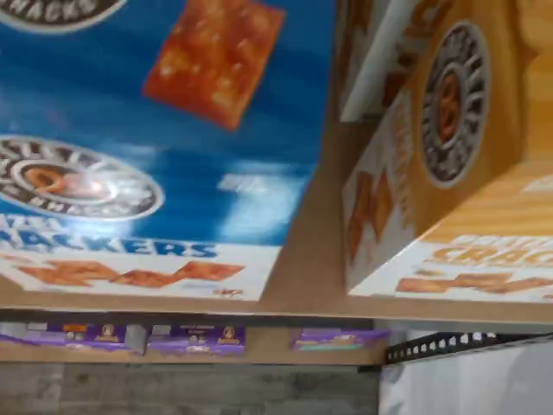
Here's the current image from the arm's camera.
Input: What is the depth value of the point at (361, 313)? Measure in centimetres. Just the number.
Output: 33.3
Input: What is the depth value of the point at (206, 20)? Measure in centimetres. Just the number.
Output: 13.1
Input: What is the depth value of the point at (359, 86)? Measure in centimetres. Just the number.
Output: 32.6
Input: What is the depth value of the point at (135, 98)? Measure in centimetres. Just the number.
Output: 12.7
